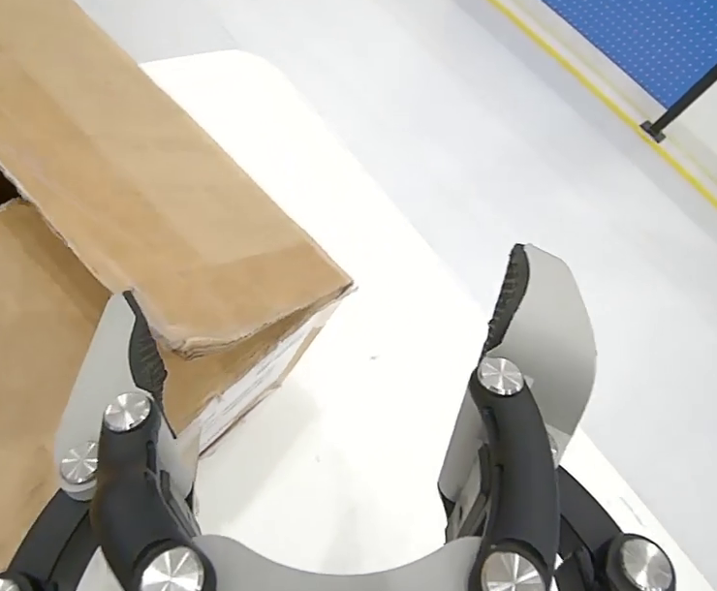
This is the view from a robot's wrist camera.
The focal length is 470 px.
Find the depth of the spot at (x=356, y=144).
151.9 centimetres

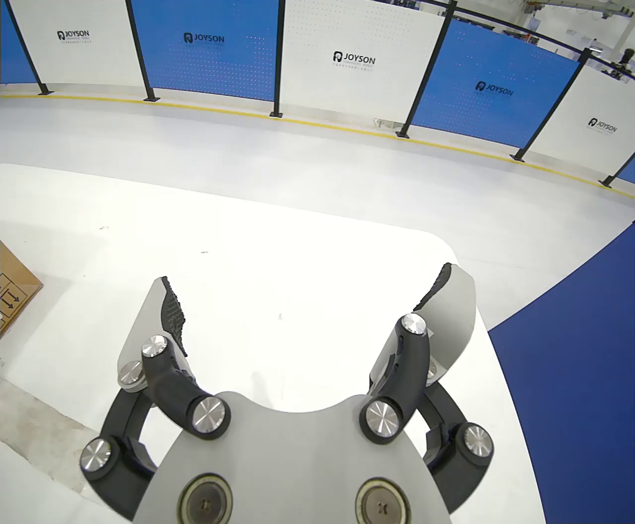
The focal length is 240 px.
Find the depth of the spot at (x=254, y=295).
33.7 centimetres

